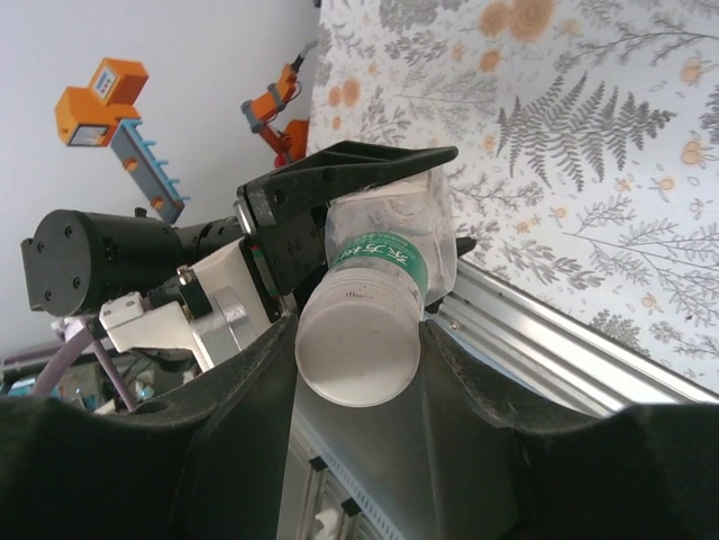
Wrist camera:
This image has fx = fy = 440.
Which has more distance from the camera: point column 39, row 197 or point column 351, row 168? point column 39, row 197
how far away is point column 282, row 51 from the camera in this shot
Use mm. 722 mm
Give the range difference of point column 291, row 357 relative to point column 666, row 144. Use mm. -208 mm
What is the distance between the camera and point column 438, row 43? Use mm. 498 mm
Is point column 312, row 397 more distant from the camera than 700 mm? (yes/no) yes
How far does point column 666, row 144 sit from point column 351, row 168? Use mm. 268 mm
